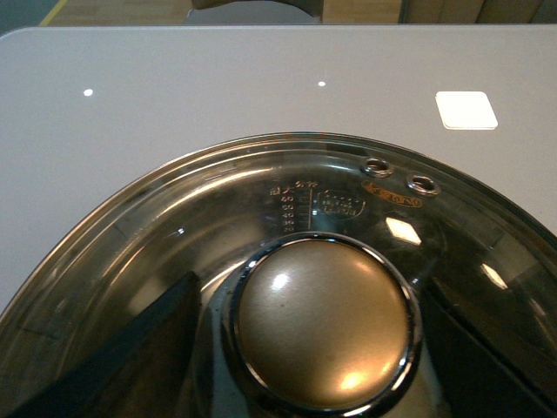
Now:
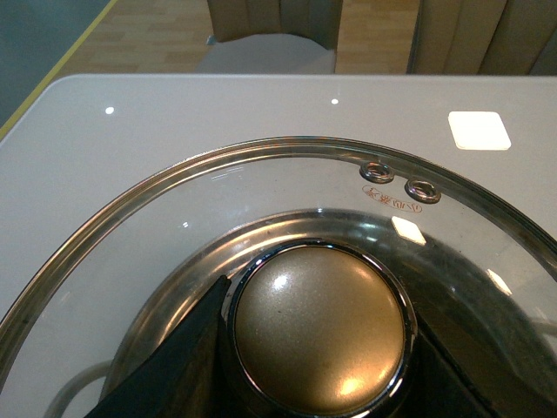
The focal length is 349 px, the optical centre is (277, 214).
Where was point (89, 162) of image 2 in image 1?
[44, 120]
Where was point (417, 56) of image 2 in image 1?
[408, 17]
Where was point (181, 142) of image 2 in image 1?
[150, 97]
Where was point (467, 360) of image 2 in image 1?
on the gripper
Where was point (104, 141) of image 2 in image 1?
[62, 97]
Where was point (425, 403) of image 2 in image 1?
on the gripper
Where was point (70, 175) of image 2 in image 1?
[22, 134]
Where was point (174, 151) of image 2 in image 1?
[142, 106]
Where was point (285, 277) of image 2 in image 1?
moved
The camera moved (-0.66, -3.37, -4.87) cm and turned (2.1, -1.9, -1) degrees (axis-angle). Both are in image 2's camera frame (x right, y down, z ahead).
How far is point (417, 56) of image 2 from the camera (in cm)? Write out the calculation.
In image 1: (408, 17)
Lens distortion: small
With the camera's turn undone = (408, 17) rotated by (-2.1, 1.9, 1) degrees = (422, 33)
Disparity in y = 33 − 56 = -23 px
Pixels from centre = 33 − 214 = -181 px
Depth = (focal length × move down − pixels from centre × move ahead) ÷ disparity = (349 × (-3.37) − (-181) × (-4.87)) ÷ (-23) = (-1176.13 − 881.47) ÷ (-23) = -2057.6 ÷ (-23) = 89.5 cm
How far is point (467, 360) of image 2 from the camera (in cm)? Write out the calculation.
In image 1: it moves with the camera, so can't triangulate
Depth by eye ≈ 6.8 cm
